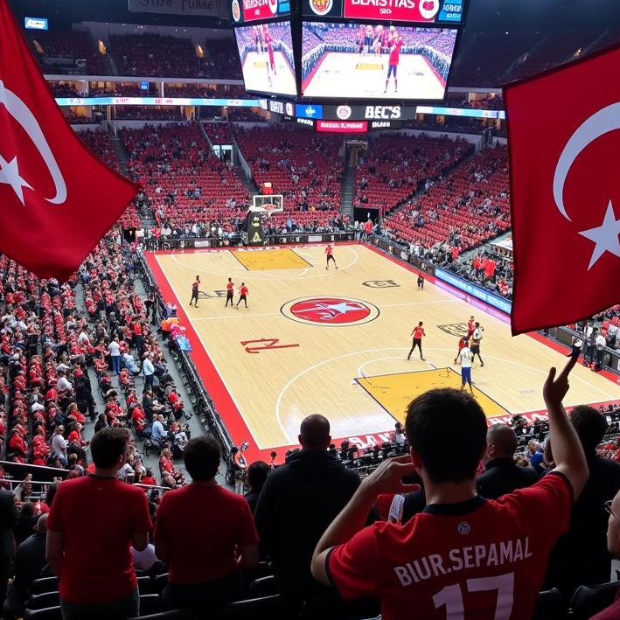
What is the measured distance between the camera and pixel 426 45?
16.7 metres

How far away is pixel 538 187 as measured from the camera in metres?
4.83

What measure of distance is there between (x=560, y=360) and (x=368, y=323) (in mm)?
6659

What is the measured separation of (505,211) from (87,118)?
91.6 ft

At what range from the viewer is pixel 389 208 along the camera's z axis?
4195 cm

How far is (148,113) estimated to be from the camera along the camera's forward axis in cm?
4967

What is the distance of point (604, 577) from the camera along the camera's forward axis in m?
4.10

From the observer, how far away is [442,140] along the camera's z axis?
1887 inches

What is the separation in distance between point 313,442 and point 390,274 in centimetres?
2890

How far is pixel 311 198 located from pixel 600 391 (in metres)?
26.3

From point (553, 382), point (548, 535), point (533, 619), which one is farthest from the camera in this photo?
point (533, 619)

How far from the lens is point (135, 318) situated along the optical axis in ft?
71.6

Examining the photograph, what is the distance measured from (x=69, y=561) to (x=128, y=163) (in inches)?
1664

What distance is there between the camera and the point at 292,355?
872 inches

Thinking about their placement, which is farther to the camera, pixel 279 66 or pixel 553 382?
pixel 279 66

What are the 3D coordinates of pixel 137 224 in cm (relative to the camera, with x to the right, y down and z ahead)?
(-869, -435, 3649)

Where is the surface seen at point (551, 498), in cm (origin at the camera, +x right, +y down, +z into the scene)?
(76, 59, 226)

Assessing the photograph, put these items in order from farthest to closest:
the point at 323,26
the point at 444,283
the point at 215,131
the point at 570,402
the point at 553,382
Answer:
1. the point at 215,131
2. the point at 444,283
3. the point at 570,402
4. the point at 323,26
5. the point at 553,382

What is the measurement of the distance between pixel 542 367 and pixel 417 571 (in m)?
20.6

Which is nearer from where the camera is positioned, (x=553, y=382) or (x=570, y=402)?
(x=553, y=382)

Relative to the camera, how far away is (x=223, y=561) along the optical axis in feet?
12.9

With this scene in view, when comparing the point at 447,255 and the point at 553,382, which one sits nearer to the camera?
the point at 553,382

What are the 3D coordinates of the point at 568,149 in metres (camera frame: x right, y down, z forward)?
(1.78, -1.10, 4.83)
